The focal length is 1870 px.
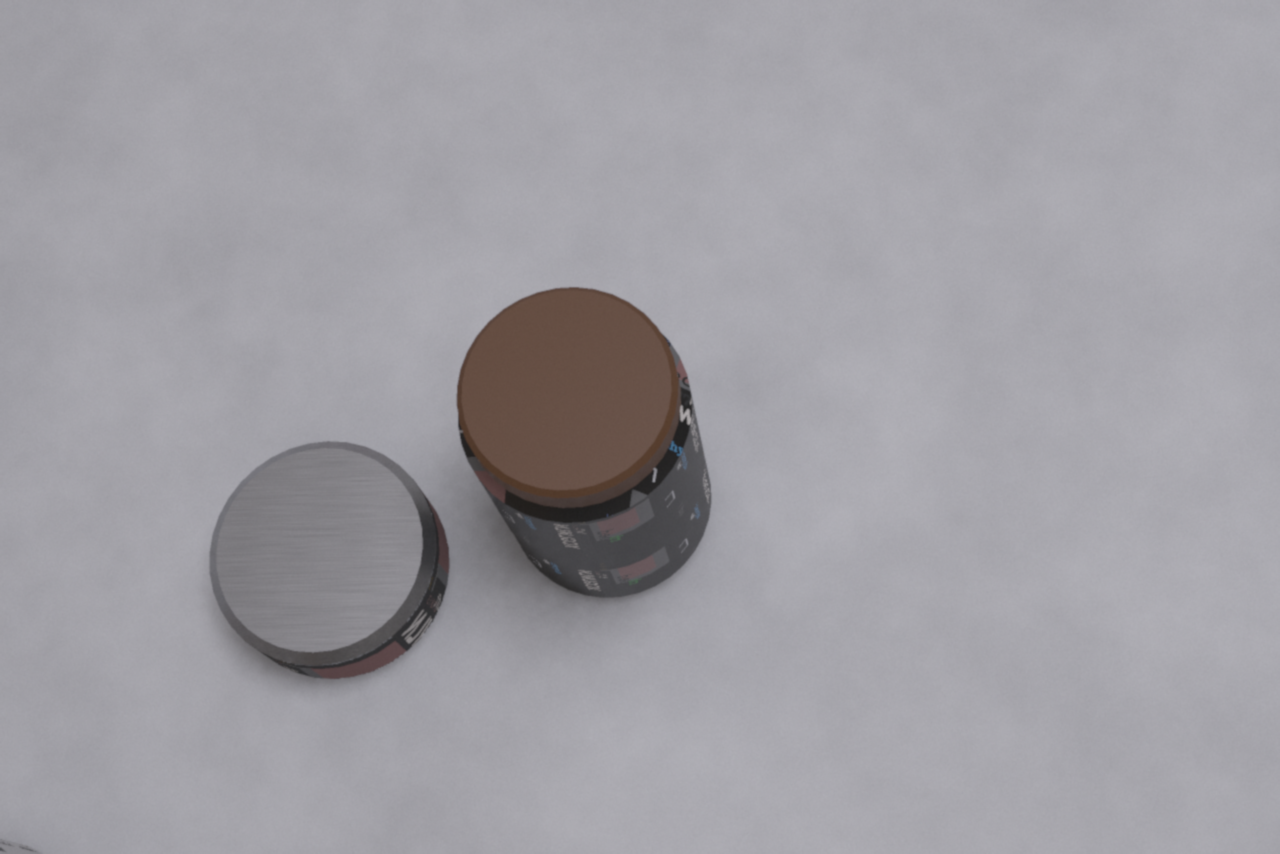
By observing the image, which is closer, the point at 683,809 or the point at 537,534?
the point at 537,534

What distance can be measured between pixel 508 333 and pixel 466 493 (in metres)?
0.138

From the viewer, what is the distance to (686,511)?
650mm

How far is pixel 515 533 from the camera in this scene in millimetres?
653

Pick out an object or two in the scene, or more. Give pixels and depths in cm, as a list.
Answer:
- jar (586, 440): 58.4 cm

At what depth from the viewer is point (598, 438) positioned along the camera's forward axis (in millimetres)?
583

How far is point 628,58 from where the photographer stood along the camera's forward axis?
2.538 feet

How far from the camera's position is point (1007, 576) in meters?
0.691

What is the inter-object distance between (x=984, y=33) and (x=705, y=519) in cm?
23.7

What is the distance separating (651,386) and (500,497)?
62 millimetres

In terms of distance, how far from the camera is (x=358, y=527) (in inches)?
26.94

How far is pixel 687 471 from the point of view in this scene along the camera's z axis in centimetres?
62.2

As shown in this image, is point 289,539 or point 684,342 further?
point 684,342

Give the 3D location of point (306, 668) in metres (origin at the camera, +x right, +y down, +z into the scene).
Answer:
(-0.122, 0.088, 0.681)

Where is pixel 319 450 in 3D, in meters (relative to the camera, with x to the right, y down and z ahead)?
(-0.119, 0.009, 0.695)

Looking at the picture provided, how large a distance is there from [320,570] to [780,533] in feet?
0.563

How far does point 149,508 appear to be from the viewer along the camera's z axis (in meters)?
0.732

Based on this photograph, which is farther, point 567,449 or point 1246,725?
point 1246,725
